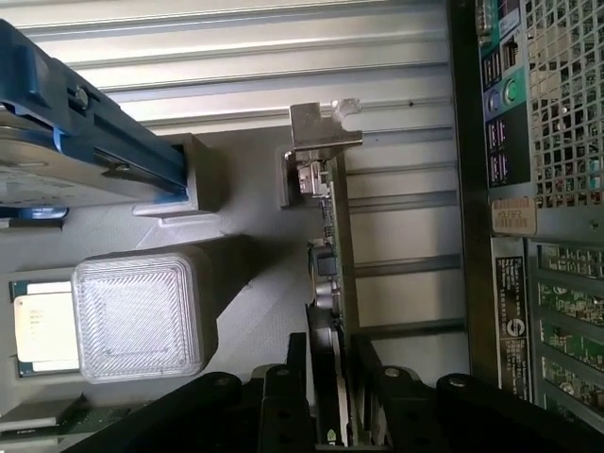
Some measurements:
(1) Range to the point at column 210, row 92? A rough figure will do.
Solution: About 23 centimetres
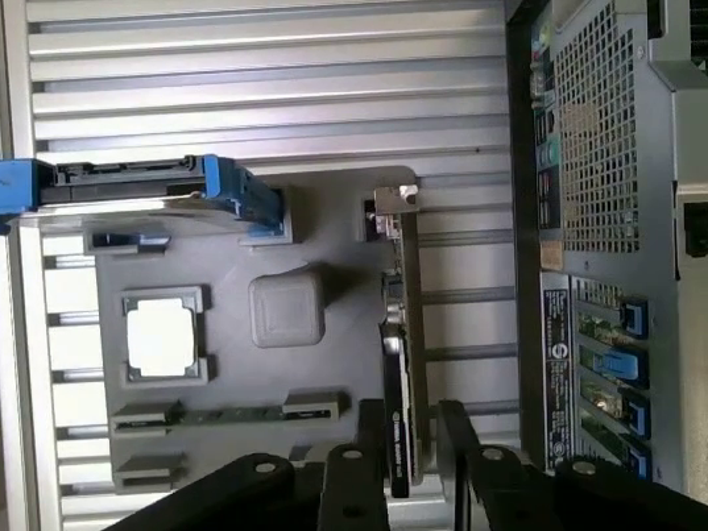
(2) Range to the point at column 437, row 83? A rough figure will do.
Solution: About 35 centimetres
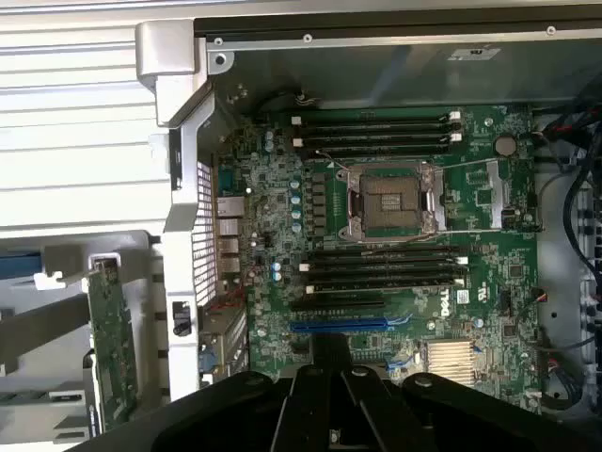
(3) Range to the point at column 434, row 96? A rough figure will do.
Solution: About 33 centimetres
